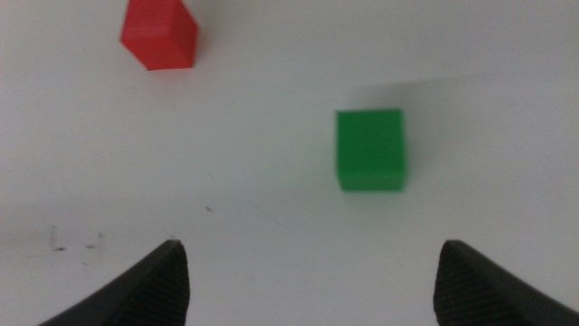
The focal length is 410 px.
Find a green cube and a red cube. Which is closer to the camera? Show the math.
Green cube: pixel (370, 148), depth ~ 29.6 cm
Red cube: pixel (160, 33), depth ~ 36.6 cm
Comparison: 29.6 < 36.6
Closer to the camera: green cube
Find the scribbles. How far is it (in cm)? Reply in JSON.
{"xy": [73, 240], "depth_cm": 37.5}
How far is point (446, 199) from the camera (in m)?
0.322
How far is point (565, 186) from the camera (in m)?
0.309
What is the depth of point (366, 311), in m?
0.311
